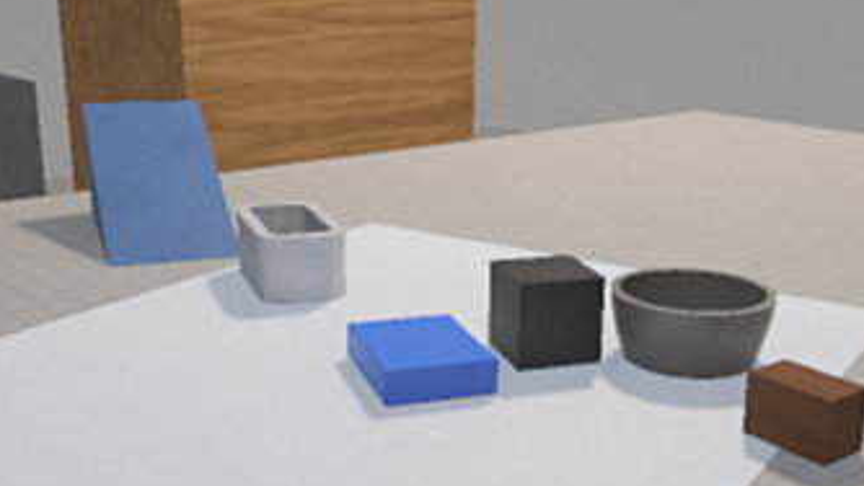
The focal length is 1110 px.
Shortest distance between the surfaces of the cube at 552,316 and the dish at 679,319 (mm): 6
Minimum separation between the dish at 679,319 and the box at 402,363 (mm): 75
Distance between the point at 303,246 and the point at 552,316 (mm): 176
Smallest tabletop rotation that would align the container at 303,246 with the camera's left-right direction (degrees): 71
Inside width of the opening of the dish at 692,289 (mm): 78
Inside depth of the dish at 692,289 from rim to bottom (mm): 35
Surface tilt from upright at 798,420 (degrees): 0
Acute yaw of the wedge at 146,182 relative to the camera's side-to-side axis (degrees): 70
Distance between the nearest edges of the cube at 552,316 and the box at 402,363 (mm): 21
